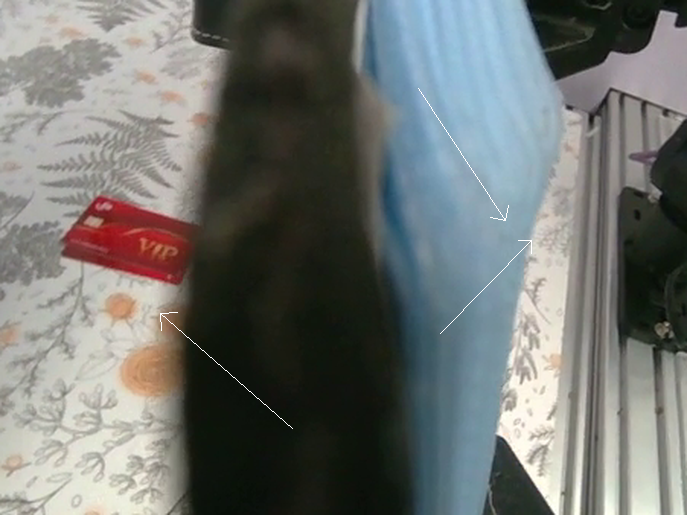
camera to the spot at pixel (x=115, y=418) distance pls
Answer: 16.0 in
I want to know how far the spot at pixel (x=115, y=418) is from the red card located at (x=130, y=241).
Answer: 5.6 in
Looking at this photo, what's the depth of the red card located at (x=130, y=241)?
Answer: 19.7 in
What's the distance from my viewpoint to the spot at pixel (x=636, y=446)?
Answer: 17.9 in
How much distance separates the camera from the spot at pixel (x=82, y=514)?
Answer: 14.5 in
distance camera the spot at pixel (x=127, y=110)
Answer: 23.6 in
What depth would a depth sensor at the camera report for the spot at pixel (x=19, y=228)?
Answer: 19.4 in
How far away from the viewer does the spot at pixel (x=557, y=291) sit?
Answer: 21.5 in
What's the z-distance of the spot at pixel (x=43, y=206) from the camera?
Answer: 20.0 in
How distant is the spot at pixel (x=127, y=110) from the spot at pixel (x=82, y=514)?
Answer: 14.0 in
